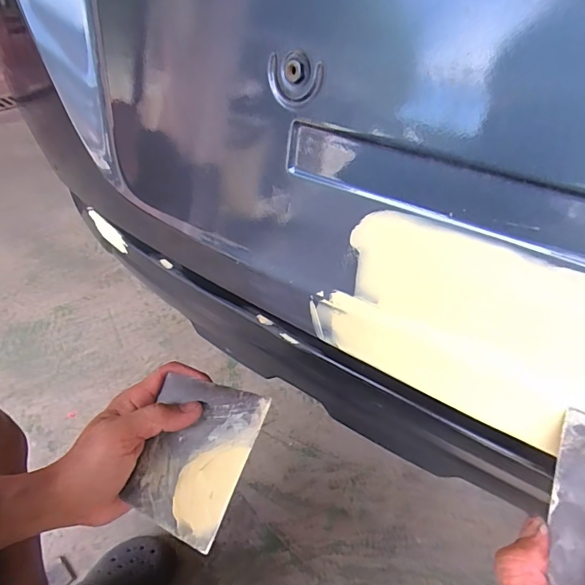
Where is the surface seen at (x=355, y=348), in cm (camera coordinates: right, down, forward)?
(4.9, 4.4, 35.7)

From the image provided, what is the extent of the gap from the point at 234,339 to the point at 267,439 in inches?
18.17

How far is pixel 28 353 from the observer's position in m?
1.103

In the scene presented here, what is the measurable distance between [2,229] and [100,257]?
46.1 centimetres

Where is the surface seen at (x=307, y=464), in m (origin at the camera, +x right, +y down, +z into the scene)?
(0.030, 0.347, 0.896)

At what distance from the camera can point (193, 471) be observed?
0.341 m

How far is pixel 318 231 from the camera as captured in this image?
1.105 feet

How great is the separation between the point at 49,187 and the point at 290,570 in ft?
5.123

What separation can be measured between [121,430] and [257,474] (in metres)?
0.624

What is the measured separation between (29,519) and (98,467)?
0.072m

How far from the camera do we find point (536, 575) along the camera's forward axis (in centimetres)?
23.4

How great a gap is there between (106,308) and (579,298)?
1.168m

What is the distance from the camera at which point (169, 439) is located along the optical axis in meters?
0.348

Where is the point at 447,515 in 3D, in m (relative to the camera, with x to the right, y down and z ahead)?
(0.287, 0.414, 0.820)

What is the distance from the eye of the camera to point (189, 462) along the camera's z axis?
0.343 m

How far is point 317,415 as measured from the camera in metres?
0.978

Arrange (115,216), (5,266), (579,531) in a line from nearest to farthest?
(579,531)
(115,216)
(5,266)

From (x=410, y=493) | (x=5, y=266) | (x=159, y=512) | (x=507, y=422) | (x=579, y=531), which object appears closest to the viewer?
(x=579, y=531)

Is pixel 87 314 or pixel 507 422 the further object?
pixel 87 314

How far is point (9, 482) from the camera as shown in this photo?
1.065 ft

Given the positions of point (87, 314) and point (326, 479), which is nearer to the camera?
point (326, 479)

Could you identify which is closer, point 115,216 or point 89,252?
point 115,216

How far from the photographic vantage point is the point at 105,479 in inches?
12.10
